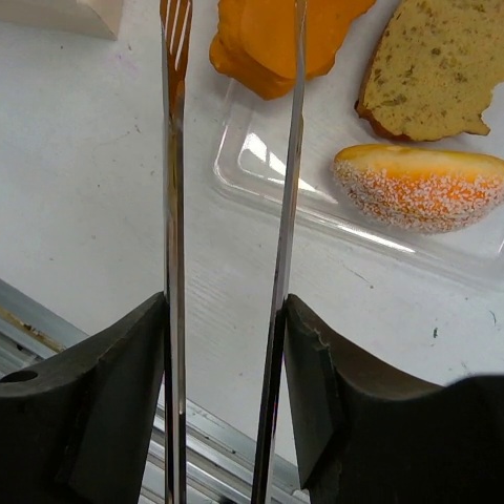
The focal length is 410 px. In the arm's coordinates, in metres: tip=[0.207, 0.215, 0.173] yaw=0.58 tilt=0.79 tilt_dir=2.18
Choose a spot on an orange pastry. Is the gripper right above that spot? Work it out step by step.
Orange pastry: at (425, 191)
Spot straight below the gripper: (240, 258)
Gap right in the picture ~ 0.110 m
Gap up in the picture ~ 0.047 m
Picture right, in the arm's axes = (cos(yaw), sin(yaw)) = (cos(0.58), sin(0.58)) = (0.836, 0.548)
Picture up, in the arm's axes = (-sin(yaw), cos(yaw)) = (-0.548, 0.836)
Move = gap right * picture right + gap up * picture up = 0.110 * (0.836, 0.548) + 0.047 * (-0.548, 0.836) = (0.066, 0.100) m
New position = tip + move = (0.207, 0.215) + (0.066, 0.100) = (0.273, 0.315) m
Distance to move = sqrt(0.066**2 + 0.100**2) = 0.120 m
Lined up (within 0.02 m)? 0.120 >= 0.02, so no
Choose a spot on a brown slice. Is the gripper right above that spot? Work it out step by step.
Brown slice: at (442, 57)
Spot straight below the gripper: (240, 258)
Gap right in the picture ~ 0.132 m
Gap up in the picture ~ 0.137 m
Picture right, in the arm's axes = (cos(yaw), sin(yaw)) = (cos(0.58), sin(0.58)) = (0.836, 0.548)
Picture up, in the arm's axes = (-sin(yaw), cos(yaw)) = (-0.548, 0.836)
Move = gap right * picture right + gap up * picture up = 0.132 * (0.836, 0.548) + 0.137 * (-0.548, 0.836) = (0.035, 0.187) m
New position = tip + move = (0.207, 0.215) + (0.035, 0.187) = (0.242, 0.402) m
Distance to move = sqrt(0.035**2 + 0.187**2) = 0.190 m
Lined up (within 0.02 m)? 0.190 >= 0.02, so no
